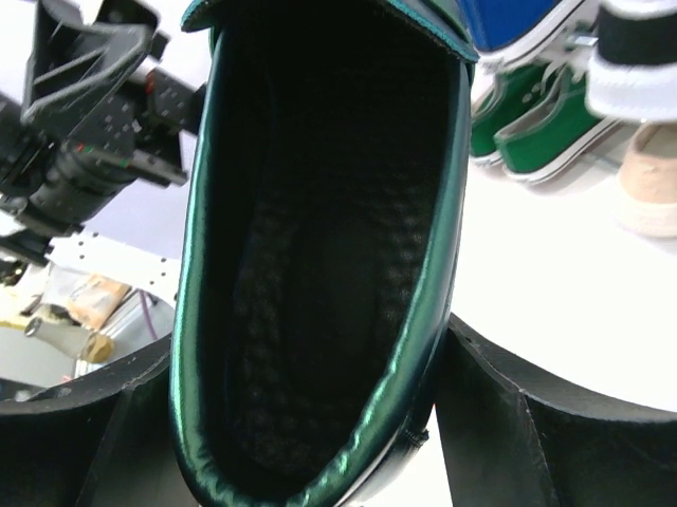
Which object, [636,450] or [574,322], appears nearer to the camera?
[636,450]

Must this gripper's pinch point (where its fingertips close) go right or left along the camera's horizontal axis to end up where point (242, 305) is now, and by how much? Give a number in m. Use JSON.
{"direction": "left", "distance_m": 0.028}

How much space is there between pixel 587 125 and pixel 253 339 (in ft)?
1.530

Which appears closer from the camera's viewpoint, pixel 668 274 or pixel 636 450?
pixel 636 450

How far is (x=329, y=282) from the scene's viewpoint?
145mm

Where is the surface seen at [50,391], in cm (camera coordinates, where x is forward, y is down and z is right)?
(7.4, 2.4, -5.2)

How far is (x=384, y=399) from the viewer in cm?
8.7

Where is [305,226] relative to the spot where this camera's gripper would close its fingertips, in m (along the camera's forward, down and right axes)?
(0.003, -0.031, -0.008)

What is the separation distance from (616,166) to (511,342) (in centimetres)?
23.2

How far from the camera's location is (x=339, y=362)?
0.134 metres

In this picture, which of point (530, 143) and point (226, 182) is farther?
point (530, 143)

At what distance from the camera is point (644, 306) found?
1.273ft

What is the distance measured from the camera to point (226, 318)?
128mm

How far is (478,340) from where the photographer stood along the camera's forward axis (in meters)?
0.108

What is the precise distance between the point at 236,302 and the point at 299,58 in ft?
0.300

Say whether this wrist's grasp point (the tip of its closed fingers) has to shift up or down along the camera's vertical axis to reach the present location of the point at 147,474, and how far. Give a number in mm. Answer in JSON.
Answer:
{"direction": "down", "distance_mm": 22}

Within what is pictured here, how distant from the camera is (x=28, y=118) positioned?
21.7 cm

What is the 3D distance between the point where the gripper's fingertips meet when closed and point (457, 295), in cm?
39.0

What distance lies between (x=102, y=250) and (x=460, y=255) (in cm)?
48.6

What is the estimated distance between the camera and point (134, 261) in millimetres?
575

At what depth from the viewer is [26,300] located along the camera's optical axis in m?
1.315

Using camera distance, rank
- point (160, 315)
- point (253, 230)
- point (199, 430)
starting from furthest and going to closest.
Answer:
point (160, 315) → point (253, 230) → point (199, 430)

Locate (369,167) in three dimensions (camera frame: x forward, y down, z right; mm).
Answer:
(157, -34, 12)

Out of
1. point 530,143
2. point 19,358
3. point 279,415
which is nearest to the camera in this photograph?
point 279,415

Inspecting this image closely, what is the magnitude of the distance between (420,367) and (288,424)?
0.052 meters

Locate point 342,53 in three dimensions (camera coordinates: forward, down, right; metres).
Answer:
(0.156, -0.077, 0.001)

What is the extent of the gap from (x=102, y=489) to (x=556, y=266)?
0.480m
